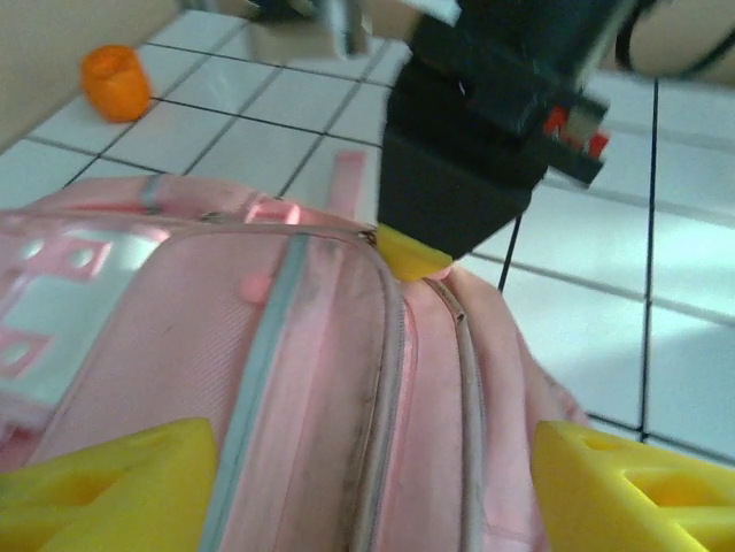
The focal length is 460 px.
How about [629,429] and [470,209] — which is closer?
[470,209]

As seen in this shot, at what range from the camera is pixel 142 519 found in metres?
0.065

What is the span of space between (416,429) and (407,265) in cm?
6.4

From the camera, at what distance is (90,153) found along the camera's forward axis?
44.9cm

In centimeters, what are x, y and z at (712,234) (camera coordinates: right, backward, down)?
(27.3, -35.4, -3.5)

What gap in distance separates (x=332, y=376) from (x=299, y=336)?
0.022m

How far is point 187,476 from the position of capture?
0.264ft

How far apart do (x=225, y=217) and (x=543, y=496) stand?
284 millimetres

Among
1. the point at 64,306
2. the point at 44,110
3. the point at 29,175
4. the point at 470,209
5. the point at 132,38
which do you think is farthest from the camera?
the point at 132,38

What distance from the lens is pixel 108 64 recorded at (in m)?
0.450

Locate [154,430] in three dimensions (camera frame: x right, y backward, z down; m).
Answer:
(-0.040, -0.085, 0.029)

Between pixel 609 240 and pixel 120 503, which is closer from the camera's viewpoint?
pixel 120 503

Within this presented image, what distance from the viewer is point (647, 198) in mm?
379

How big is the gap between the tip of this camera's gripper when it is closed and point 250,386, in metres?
0.092

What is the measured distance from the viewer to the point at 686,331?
0.306 metres

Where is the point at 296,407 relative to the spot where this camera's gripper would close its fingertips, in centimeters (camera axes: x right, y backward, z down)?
(-2.7, -7.7, 1.4)

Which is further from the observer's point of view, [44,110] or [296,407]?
[44,110]

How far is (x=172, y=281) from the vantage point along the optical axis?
22.0 centimetres

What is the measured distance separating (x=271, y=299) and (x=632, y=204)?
328 mm

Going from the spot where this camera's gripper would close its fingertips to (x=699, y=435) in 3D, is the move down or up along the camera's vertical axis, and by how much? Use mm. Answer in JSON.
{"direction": "down", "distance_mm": 58}

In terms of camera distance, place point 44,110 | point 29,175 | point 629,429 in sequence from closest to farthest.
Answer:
point 629,429, point 29,175, point 44,110

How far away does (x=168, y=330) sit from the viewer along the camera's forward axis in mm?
204

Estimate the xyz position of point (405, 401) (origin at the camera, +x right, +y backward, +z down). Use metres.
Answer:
(0.016, -0.176, 0.048)

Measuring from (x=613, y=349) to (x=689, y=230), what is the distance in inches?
5.42

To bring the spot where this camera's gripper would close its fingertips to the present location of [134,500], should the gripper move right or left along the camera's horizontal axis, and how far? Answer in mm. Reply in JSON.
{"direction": "left", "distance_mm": 34}

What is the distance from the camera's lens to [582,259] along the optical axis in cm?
34.5
